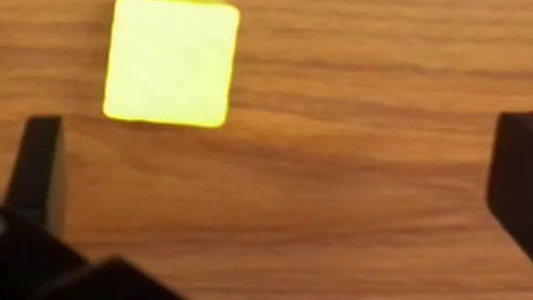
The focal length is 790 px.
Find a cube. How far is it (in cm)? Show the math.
Pixel: (171, 61)
Opposite edges: (108, 53), (233, 66)
Size in the image = sqrt((233 - 108)^2 + (66 - 53)^2) = 126 px
Real size: about 3.2 cm
Depth = focal length * real size / size in the image = 790 * 3.2 / 126 = 20.1 cm
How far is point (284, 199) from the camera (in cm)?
24.2
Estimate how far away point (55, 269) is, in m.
0.10
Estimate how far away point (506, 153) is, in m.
0.16
